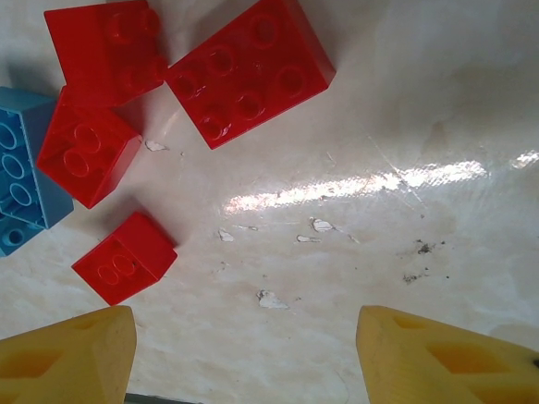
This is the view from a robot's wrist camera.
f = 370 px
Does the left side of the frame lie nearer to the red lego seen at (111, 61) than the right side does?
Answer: yes
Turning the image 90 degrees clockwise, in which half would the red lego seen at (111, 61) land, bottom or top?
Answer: top
